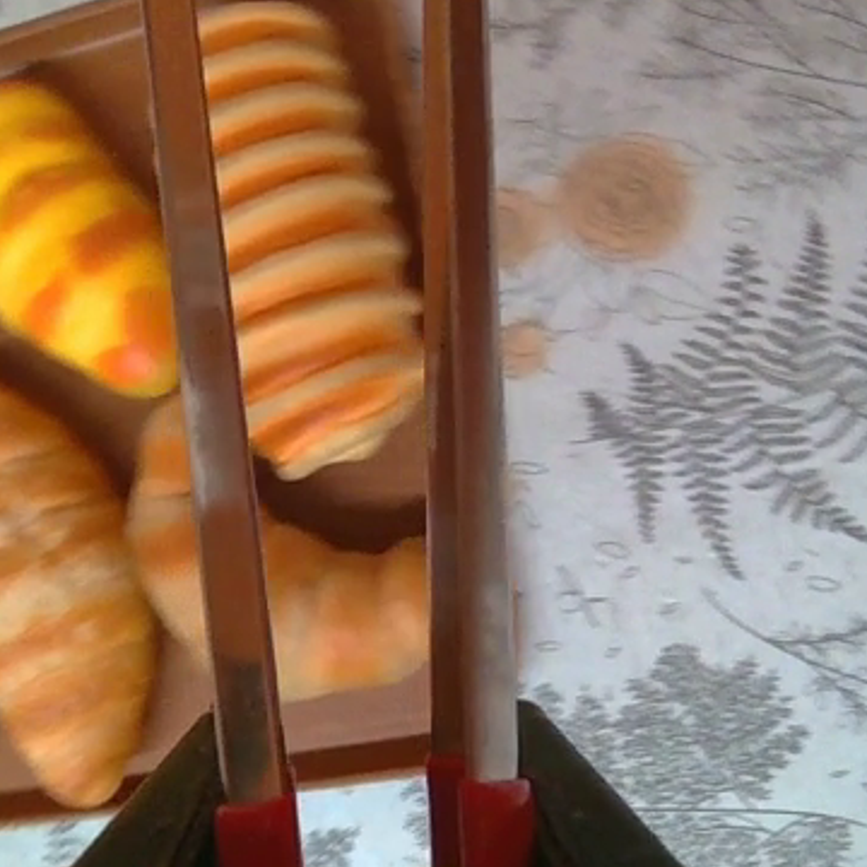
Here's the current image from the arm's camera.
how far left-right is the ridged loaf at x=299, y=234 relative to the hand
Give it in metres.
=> 0.017 m to the left.
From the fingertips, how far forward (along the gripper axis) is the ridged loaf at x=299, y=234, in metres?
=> Still 0.195 m.
